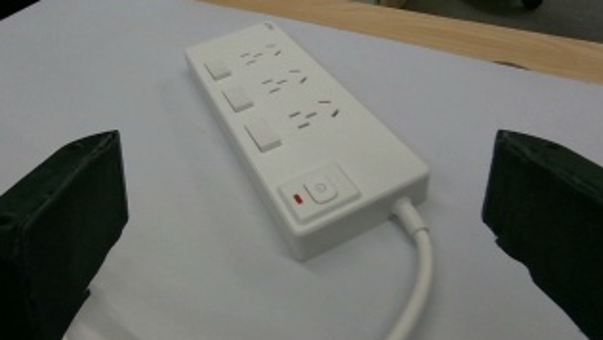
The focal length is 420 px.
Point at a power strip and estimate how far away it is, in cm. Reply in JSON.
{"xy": [332, 167], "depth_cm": 23.7}
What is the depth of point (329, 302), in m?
0.205
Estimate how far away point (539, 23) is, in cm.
147.7
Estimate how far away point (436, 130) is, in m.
0.283
